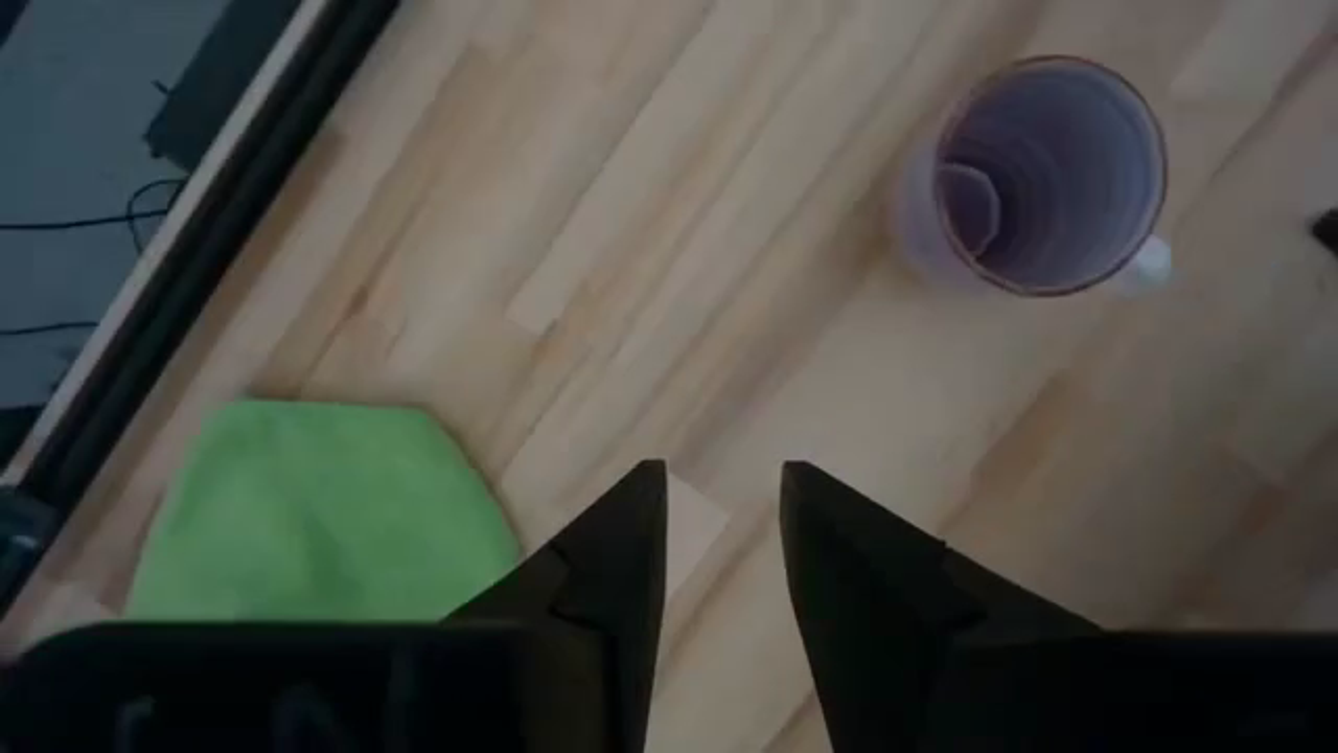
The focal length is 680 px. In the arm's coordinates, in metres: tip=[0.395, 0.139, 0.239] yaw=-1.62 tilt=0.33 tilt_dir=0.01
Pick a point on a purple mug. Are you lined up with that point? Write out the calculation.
Purple mug: pixel (1033, 180)
Going straight down, the gripper lands at: (704, 412)
Offset right in the image ≈ 0.153 m
Offset up in the image ≈ 0.110 m
Image right, in the arm's axes = (cos(yaw), sin(yaw)) = (cos(-1.62), sin(-1.62)) = (-0.049, -0.999)
Image up, in the arm's axes = (-sin(yaw), cos(yaw)) = (0.999, -0.049)
Move = offset right · image right + offset up · image up = 0.153 · (-0.049, -0.999) + 0.110 · (0.999, -0.049) = (0.102, -0.158) m
Target = tip + move = (0.395, 0.139) + (0.102, -0.158) = (0.497, -0.019) m
Length of the move = √(0.102² + (-0.158)²) = 0.188 m
Lined up (within 0.02 m)? 0.188 ≥ 0.02, so no
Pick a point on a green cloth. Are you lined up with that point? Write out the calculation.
Green cloth: pixel (331, 521)
Going straight down, the gripper lands at: (704, 412)
Offset right in the image ≈ -0.198 m
Offset up in the image ≈ -0.059 m
Image right, in the arm's axes = (cos(yaw), sin(yaw)) = (cos(-1.62), sin(-1.62)) = (-0.049, -0.999)
Image up, in the arm's axes = (-sin(yaw), cos(yaw)) = (0.999, -0.049)
Move = offset right · image right + offset up · image up = -0.198 · (-0.049, -0.999) + (-0.059) · (0.999, -0.049) = (-0.049, 0.201) m
Target = tip + move = (0.395, 0.139) + (-0.049, 0.201) = (0.346, 0.340) m
Length of the move = √((-0.049)² + 0.201²) = 0.207 m
Lined up (within 0.02 m)? 0.207 ≥ 0.02, so no
